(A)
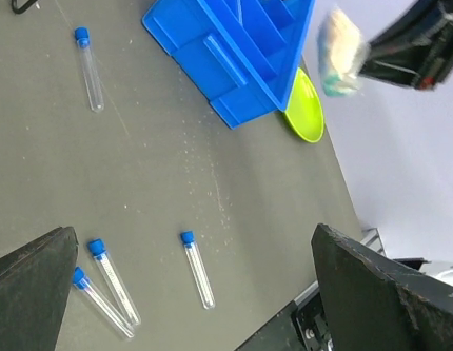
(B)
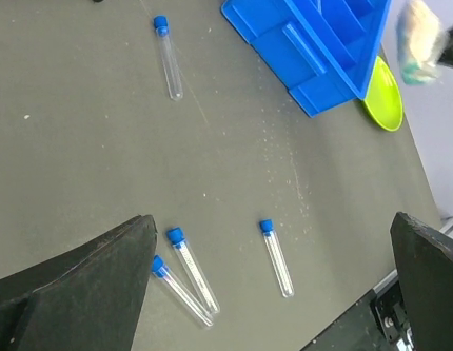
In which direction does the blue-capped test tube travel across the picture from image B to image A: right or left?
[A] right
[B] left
B
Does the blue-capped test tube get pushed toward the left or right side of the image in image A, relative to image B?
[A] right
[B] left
B
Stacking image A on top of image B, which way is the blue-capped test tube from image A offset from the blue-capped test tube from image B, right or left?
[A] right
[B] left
B
